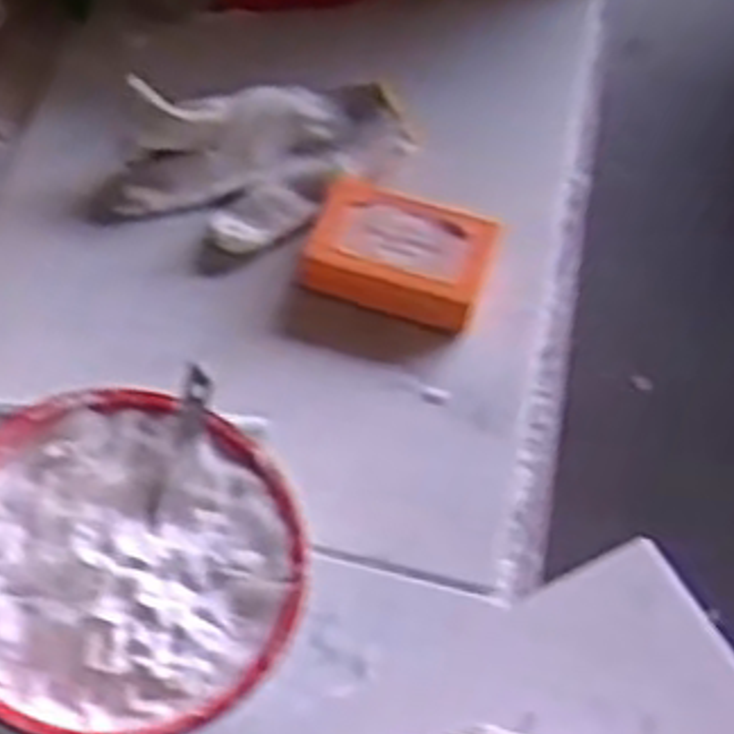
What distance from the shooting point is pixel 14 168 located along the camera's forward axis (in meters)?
0.769

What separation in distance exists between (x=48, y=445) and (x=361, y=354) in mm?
176

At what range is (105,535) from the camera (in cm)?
62.8

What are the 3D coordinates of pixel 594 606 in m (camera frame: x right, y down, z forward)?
(0.100, 0.105, 0.634)

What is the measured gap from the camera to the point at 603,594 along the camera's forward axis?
2.079 feet

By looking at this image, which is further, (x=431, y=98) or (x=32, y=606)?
(x=431, y=98)

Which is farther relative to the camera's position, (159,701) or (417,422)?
(417,422)

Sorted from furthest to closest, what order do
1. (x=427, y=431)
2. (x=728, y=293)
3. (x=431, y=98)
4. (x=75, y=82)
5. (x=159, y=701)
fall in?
(x=728, y=293), (x=431, y=98), (x=75, y=82), (x=427, y=431), (x=159, y=701)

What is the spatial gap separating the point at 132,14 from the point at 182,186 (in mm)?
122

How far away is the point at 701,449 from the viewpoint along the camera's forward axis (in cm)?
158.8

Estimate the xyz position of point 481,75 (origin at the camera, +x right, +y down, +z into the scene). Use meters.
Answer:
(0.071, -0.183, 0.903)

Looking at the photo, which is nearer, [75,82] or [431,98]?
[75,82]

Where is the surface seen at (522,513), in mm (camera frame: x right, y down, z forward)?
(77, 73, 715)

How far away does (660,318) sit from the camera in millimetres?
1581

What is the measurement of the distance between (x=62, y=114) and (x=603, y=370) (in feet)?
2.957

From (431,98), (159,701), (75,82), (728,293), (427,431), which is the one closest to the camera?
(159,701)

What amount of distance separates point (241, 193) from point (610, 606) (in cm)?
29.8

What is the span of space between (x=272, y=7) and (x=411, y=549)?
34.6cm

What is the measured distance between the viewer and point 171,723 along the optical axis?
0.582 meters

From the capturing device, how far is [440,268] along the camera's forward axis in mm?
739

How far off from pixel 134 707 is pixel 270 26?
434mm

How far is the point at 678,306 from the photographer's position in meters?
1.586

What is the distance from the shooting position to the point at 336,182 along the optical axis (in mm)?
753
